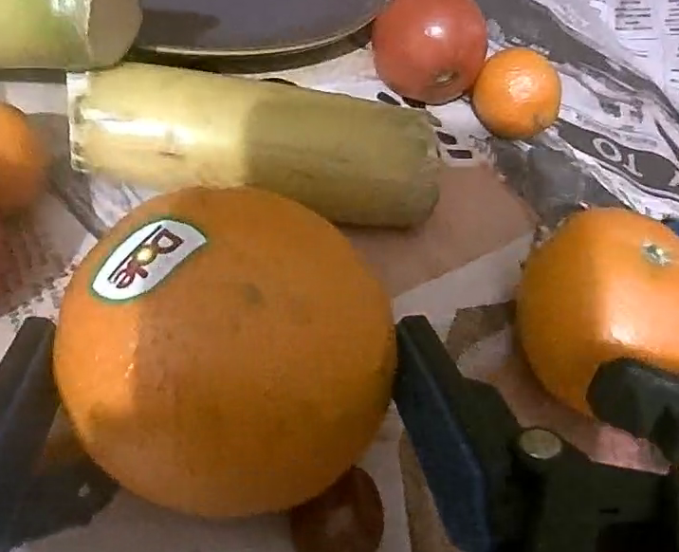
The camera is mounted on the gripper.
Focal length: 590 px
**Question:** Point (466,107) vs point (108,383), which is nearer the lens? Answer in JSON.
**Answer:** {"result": "point (108,383)"}

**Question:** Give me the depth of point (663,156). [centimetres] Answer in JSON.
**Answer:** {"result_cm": 24.7}

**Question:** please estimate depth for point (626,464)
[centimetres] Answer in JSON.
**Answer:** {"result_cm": 15.7}

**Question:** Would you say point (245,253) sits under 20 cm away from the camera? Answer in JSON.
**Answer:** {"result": true}

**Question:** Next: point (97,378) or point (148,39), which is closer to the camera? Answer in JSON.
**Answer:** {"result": "point (97,378)"}

